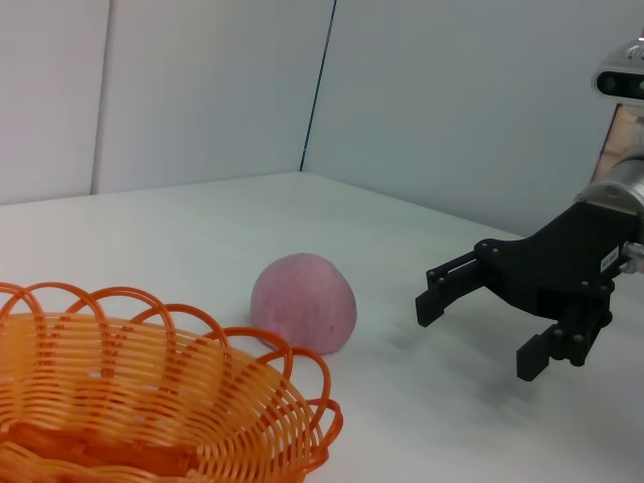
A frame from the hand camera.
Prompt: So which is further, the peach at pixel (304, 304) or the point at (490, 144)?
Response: the point at (490, 144)

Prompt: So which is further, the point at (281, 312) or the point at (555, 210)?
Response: the point at (555, 210)

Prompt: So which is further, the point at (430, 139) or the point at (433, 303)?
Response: the point at (430, 139)

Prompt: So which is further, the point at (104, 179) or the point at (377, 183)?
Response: the point at (377, 183)

